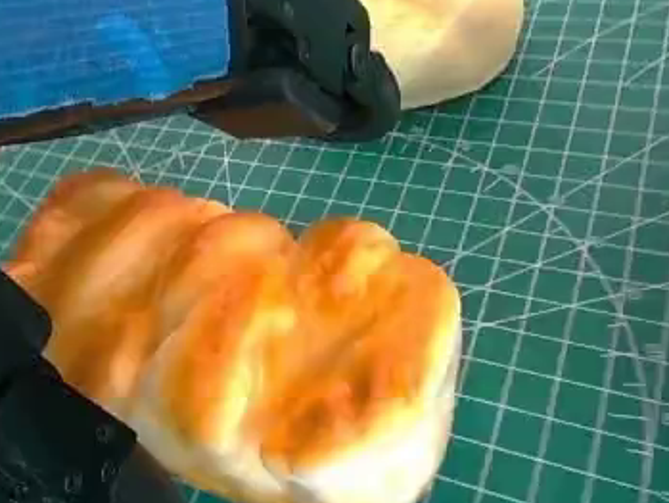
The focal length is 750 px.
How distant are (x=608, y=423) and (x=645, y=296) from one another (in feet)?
0.108

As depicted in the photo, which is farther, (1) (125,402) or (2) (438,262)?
(2) (438,262)

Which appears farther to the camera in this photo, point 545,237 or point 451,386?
point 545,237

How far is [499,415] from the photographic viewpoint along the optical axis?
16.7cm

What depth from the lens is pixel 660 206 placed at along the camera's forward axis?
0.194 meters

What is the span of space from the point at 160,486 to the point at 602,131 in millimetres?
157

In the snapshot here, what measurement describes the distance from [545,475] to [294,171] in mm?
108

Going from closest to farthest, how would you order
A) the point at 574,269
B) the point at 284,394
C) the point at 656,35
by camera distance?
1. the point at 284,394
2. the point at 574,269
3. the point at 656,35

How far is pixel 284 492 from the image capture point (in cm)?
13.7

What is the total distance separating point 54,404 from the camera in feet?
0.300

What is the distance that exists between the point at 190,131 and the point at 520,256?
11.2cm

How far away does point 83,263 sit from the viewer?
5.96 inches

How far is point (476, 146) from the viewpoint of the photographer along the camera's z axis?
0.216m

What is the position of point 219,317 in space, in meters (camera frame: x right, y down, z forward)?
(-0.022, 0.012, 0.139)

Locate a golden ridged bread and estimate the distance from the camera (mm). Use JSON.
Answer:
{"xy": [242, 342], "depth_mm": 137}

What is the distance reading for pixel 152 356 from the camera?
14.1 centimetres

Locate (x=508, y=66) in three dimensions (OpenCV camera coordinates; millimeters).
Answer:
(52, -56, 235)

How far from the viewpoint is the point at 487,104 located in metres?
0.227
